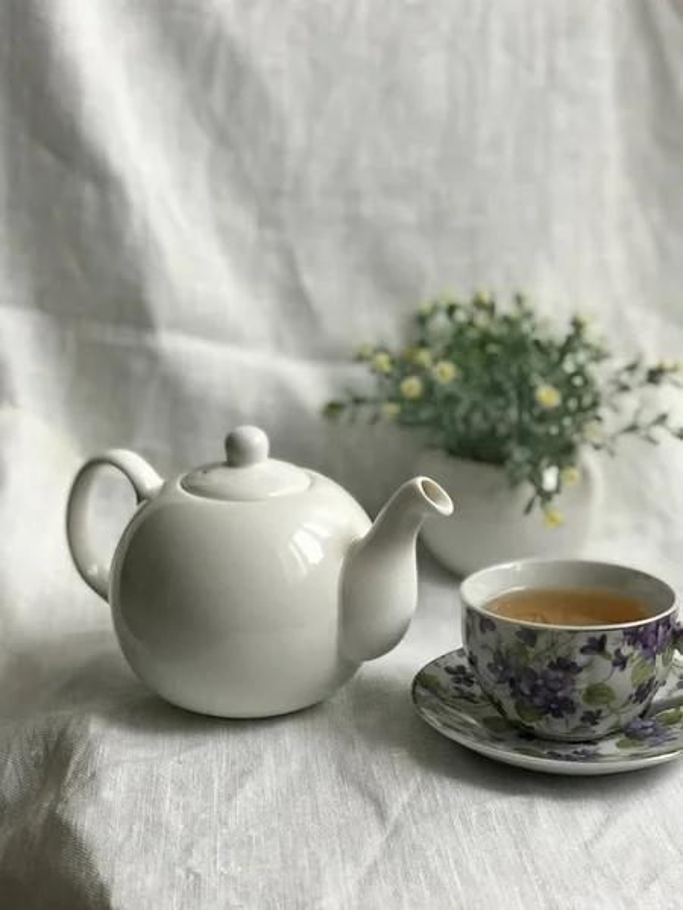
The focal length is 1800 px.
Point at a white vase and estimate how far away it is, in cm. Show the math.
Position in the image: (504, 516)
Endpoints: (425, 522), (595, 517)
Span in the image = √((595 - 425)² + (522 - 517)²) = 170 px
Physical span ≈ 12.3 cm
Distance = focal length · physical span / span in the image = 1800 · 12.3 / 170 = 130.2 cm
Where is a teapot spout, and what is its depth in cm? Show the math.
Position in the image: (386, 572)
Endpoints: (352, 660), (421, 478)
Span in the image = √((421 - 352)² + (660 - 478)²) = 195 px
Physical span ≈ 11.3 cm
Distance = focal length · physical span / span in the image = 1800 · 11.3 / 195 = 104.3 cm
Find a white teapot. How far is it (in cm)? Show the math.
Position in the image: (252, 578)
Endpoints: (76, 566), (416, 581)
Span in the image = √((416 - 76)² + (581 - 566)²) = 340 px
Physical span ≈ 19.6 cm
Distance = focal length · physical span / span in the image = 1800 · 19.6 / 340 = 103.8 cm
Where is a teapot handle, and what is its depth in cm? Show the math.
Position in the image: (79, 510)
Endpoints: (81, 577), (125, 449)
Span in the image = √((125 - 81)² + (577 - 449)²) = 135 px
Physical span ≈ 8.5 cm
Distance = focal length · physical span / span in the image = 1800 · 8.5 / 135 = 113.3 cm
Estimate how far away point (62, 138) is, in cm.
134.0
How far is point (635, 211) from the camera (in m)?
1.43
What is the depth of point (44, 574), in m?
1.31
